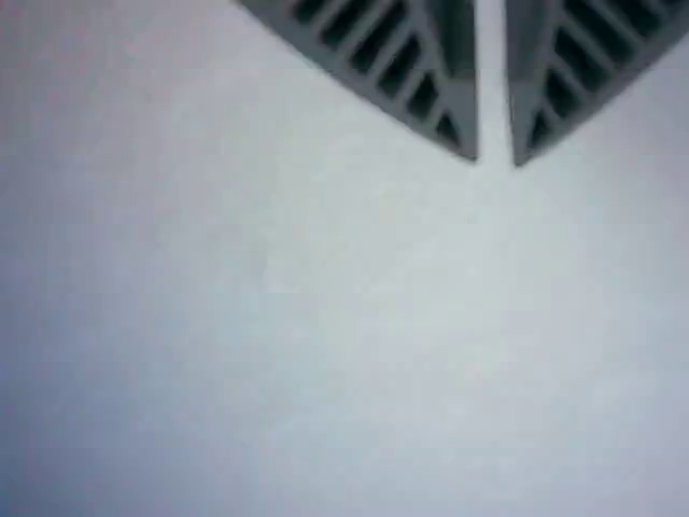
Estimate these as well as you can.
> Compute the depth of the spot at pixel (130, 490) in camera coordinates.
a. 18.2 cm
b. 32.1 cm
c. 56.7 cm
d. 10.3 cm
a. 18.2 cm
> Estimate the distance between the camera and the spot at pixel (206, 488).
a. 31.8 cm
b. 55.5 cm
c. 18.1 cm
d. 97.2 cm
c. 18.1 cm
> Measure the spot at pixel (130, 490) to the spot at pixel (206, 488), straight line.
a. 7.8 cm
b. 4.7 cm
c. 2.8 cm
c. 2.8 cm
